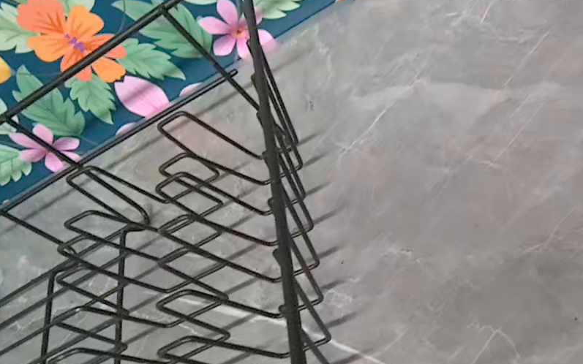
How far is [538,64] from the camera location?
313 millimetres

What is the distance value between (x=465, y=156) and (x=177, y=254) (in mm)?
232

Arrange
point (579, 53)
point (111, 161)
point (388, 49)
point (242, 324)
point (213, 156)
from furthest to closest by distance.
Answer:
point (111, 161) > point (213, 156) > point (388, 49) > point (242, 324) > point (579, 53)

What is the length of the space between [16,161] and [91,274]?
0.211m

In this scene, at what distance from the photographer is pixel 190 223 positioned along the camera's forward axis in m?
0.442

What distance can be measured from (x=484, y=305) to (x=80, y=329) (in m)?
0.315

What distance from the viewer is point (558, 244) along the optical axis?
0.819 feet

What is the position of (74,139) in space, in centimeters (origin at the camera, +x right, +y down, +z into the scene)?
(-21.3, -3.4, 62.2)

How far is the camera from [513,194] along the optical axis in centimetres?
28.1

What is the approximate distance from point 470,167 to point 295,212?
13.6 centimetres

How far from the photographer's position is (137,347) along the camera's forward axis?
0.419m

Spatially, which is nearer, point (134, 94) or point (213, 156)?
point (213, 156)

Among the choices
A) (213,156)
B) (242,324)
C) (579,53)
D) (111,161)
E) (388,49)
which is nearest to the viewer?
(579,53)

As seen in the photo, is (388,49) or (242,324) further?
(388,49)

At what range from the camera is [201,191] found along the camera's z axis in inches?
17.34

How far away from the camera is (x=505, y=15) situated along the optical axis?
34.9cm

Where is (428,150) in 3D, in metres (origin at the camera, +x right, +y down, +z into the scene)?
(0.095, -0.021, 0.336)

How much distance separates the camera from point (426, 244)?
30.3 centimetres

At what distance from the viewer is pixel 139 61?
55.3cm

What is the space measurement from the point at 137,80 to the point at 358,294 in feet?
1.138

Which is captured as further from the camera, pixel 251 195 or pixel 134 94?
pixel 134 94

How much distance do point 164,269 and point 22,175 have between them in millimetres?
301

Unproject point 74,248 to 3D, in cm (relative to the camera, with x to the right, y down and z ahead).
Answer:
(-18.7, 6.3, 52.6)
